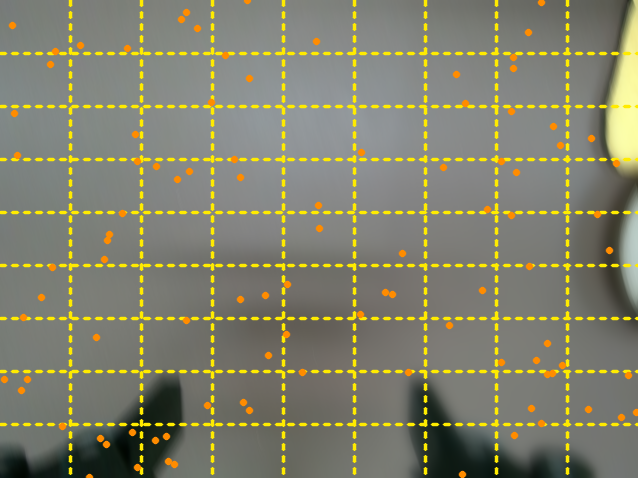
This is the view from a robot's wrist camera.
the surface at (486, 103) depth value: 49.3cm
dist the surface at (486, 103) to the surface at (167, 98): 40.4cm
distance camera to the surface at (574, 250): 52.9cm
